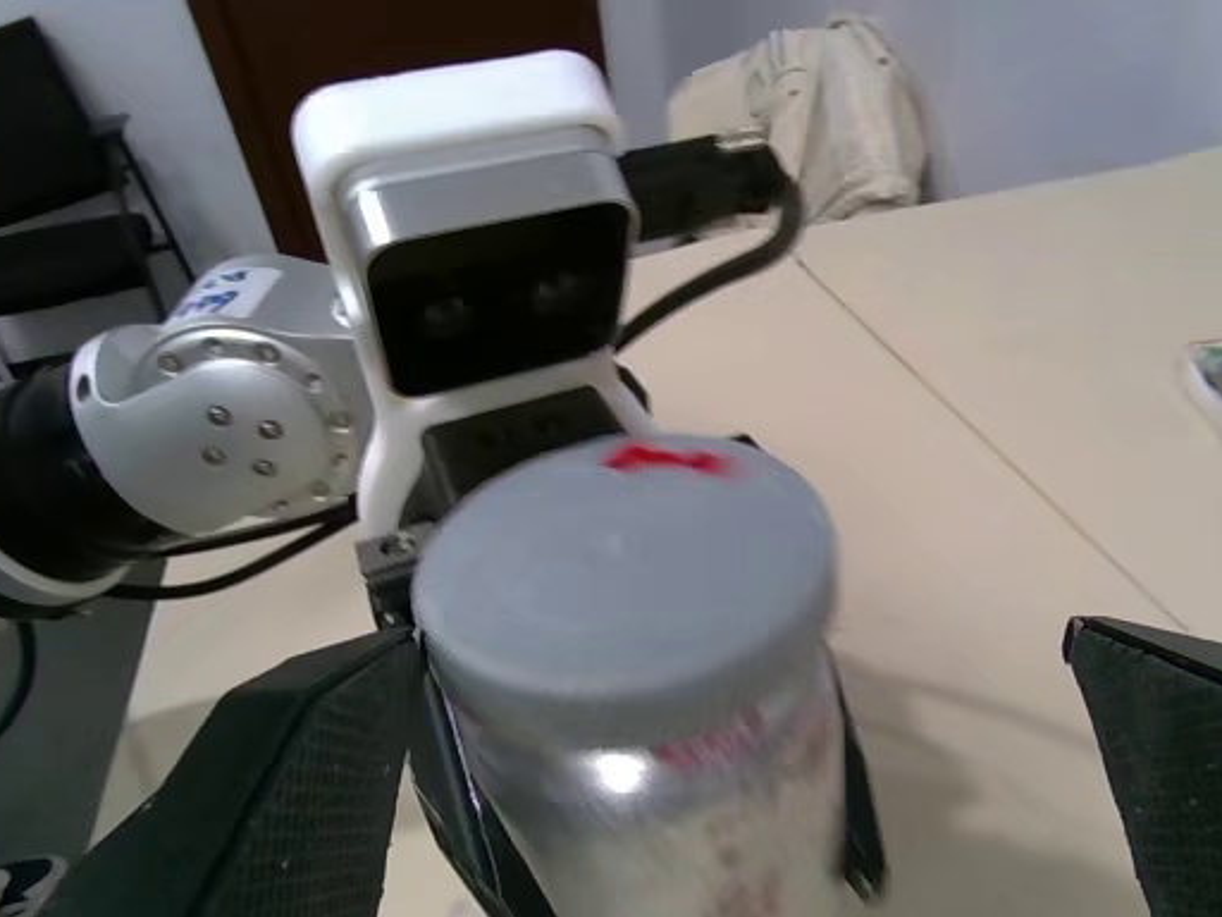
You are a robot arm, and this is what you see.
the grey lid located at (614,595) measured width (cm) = 4.5
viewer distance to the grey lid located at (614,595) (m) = 0.097
